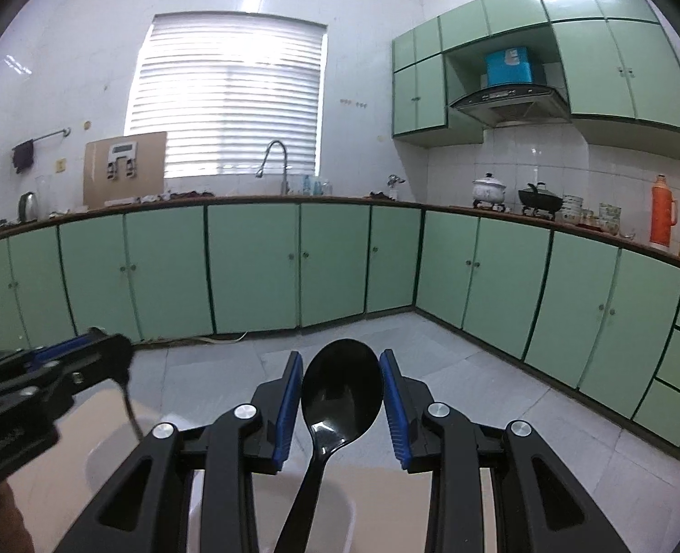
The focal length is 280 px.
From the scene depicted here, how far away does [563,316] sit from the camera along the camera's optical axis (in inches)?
39.04

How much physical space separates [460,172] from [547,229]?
1254 millimetres

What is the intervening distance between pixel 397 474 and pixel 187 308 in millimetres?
1367

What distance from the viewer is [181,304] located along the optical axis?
1.28 m

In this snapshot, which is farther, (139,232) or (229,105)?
(229,105)

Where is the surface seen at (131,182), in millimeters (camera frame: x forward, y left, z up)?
(1174, 1154, 535)

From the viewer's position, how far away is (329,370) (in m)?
0.11

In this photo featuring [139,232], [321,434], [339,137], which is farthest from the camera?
[339,137]

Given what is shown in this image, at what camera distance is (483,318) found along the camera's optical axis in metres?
1.45

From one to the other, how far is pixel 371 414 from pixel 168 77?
7.331ft

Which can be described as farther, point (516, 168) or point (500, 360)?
point (516, 168)

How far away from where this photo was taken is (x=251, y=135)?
5.615 ft

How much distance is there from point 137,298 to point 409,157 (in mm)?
2348

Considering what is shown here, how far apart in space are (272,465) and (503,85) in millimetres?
1836

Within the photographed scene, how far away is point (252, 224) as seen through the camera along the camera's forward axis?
52.79 inches

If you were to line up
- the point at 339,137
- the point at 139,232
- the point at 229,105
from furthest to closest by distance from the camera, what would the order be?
the point at 339,137
the point at 229,105
the point at 139,232

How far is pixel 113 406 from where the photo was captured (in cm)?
25.8

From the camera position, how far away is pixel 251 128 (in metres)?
1.70

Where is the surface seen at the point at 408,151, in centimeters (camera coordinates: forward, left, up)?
(230.0, -60.9, 112.2)

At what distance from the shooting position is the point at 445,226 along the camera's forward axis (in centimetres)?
167.5

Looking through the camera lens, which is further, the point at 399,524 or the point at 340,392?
the point at 399,524

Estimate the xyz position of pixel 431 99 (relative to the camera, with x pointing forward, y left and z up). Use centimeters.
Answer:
(169.8, -67.4, 131.1)

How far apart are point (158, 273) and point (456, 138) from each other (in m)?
2.23
